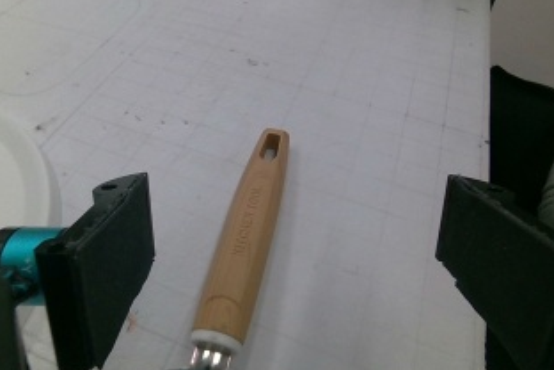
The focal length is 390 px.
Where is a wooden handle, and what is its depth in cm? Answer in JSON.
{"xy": [237, 265], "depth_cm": 15.8}
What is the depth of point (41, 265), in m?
0.062
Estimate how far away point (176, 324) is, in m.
0.161
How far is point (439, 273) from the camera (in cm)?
17.9
